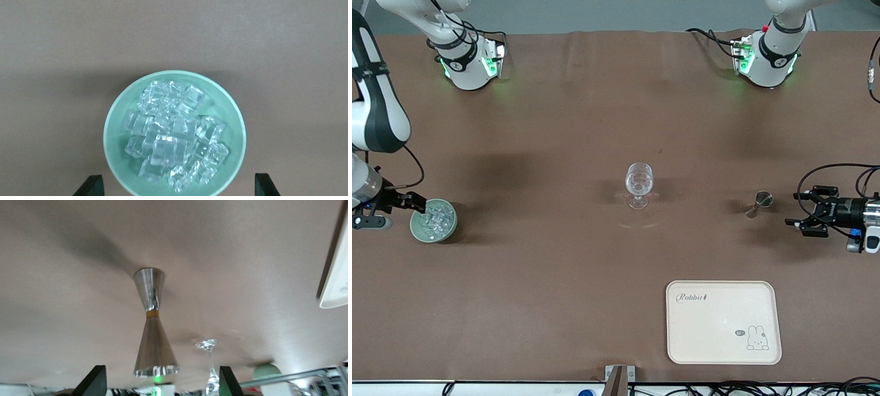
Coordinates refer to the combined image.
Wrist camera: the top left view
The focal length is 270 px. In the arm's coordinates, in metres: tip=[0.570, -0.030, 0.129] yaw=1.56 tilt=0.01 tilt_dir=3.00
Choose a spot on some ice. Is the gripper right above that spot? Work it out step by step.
Ice: pixel (173, 140)
Spot straight below the gripper: (185, 129)
Gap right in the image ~ -0.012 m
Gap up in the image ~ -0.012 m
Image right, in the arm's axes = (cos(yaw), sin(yaw)) = (cos(1.56), sin(1.56)) = (0.011, 1.000)
Image up, in the arm's axes = (-sin(yaw), cos(yaw)) = (-1.000, 0.011)
Move = gap right * image right + gap up * image up = -0.012 * (0.011, 1.000) + (-0.012) * (-1.000, 0.011) = (0.012, -0.012) m
Target = tip + move = (0.570, -0.030) + (0.012, -0.012) = (0.582, -0.042) m
Length of the move = sqrt(0.012**2 + (-0.012)**2) = 0.017 m
Lined up (within 0.02 m)? 0.017 < 0.02, so yes
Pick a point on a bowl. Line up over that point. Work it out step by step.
Bowl: pixel (114, 124)
Spot straight below the gripper: (185, 129)
Gap right in the image ~ -0.067 m
Gap up in the image ~ 0.011 m
Image right, in the arm's axes = (cos(yaw), sin(yaw)) = (cos(1.56), sin(1.56)) = (0.011, 1.000)
Image up, in the arm's axes = (-sin(yaw), cos(yaw)) = (-1.000, 0.011)
Move = gap right * image right + gap up * image up = -0.067 * (0.011, 1.000) + 0.011 * (-1.000, 0.011) = (-0.012, -0.067) m
Target = tip + move = (0.570, -0.030) + (-0.012, -0.067) = (0.558, -0.097) m
Length of the move = sqrt((-0.012)**2 + (-0.067)**2) = 0.068 m
Lined up to begin with (within 0.02 m)? 0.068 >= 0.02, so no
